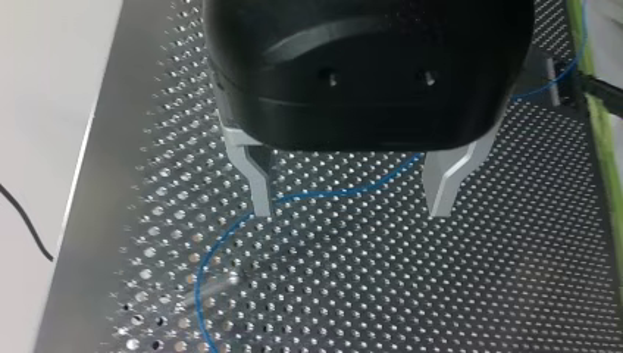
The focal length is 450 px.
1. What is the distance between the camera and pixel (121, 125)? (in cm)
approx. 43.5 cm
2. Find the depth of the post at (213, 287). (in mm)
approx. 424 mm
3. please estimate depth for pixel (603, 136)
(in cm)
approx. 82.5 cm
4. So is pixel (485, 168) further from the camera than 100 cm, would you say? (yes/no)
no
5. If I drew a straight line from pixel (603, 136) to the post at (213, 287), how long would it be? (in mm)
approx. 767 mm
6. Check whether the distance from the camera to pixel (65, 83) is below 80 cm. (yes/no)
yes
